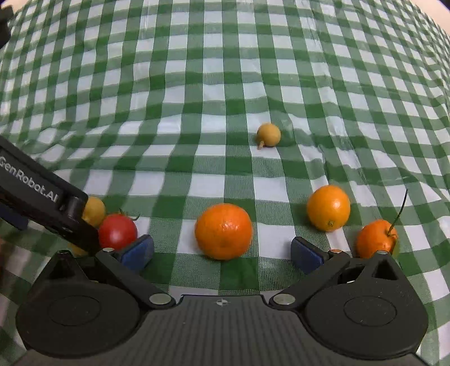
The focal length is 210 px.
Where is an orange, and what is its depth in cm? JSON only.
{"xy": [224, 231], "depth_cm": 12.8}
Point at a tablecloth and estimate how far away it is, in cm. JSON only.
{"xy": [225, 84], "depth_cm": 29.2}
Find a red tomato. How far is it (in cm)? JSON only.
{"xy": [117, 231], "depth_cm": 13.9}
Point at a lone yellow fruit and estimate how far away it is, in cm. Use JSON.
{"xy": [269, 135], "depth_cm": 23.6}
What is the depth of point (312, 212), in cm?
15.8
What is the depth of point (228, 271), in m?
0.14
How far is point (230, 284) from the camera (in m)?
0.13
